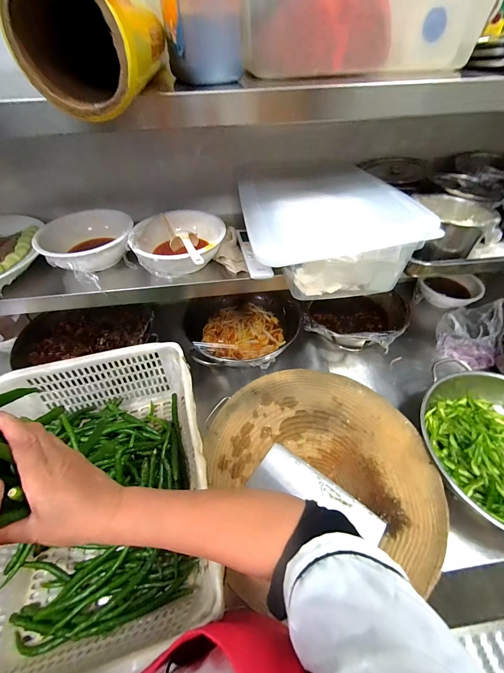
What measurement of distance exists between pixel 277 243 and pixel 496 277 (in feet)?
3.56

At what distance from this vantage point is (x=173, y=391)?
2.446ft

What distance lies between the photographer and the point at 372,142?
35.16 inches

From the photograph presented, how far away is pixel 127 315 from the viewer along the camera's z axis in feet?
2.97

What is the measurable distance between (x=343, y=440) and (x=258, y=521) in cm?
36.7

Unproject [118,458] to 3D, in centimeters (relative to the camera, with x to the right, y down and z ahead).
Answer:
(-26.7, 24.3, 55.9)

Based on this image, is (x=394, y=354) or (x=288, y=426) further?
(x=394, y=354)

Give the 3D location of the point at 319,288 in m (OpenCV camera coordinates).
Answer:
(0.125, -0.089, 0.525)

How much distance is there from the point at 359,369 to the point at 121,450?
633 mm

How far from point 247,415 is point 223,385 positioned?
0.793ft

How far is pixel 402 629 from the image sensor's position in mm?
187

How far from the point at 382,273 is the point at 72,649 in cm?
79.3

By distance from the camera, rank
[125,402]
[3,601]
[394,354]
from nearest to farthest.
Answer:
1. [3,601]
2. [125,402]
3. [394,354]

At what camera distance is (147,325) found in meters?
0.82

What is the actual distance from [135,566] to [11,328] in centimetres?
75.7

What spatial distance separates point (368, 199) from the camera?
515 millimetres

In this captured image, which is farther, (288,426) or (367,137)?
(367,137)

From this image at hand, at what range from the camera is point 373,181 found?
1.871 ft

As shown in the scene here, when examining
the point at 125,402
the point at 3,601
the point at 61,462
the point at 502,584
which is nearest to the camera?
the point at 61,462

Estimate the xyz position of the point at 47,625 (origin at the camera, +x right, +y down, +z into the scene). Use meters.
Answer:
(-0.348, 0.491, 0.476)

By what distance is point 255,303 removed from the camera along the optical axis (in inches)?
38.32

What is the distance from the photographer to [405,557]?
0.46m

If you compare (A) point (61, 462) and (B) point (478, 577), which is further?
(B) point (478, 577)
